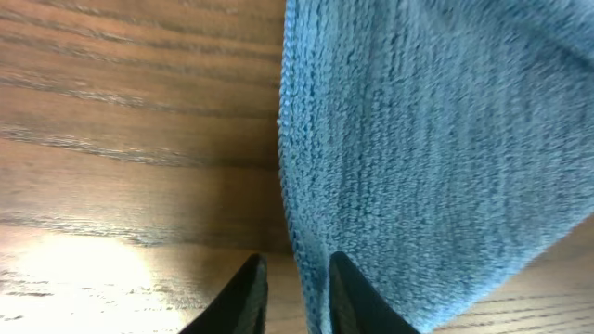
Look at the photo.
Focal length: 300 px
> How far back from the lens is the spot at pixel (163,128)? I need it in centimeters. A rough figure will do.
9
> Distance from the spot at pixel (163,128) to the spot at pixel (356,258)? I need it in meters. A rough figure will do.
0.08
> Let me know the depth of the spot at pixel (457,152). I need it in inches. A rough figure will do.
4
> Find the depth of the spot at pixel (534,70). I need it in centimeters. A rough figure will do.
11
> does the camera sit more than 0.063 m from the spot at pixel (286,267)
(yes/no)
yes
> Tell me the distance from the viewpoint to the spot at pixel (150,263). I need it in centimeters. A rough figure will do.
10
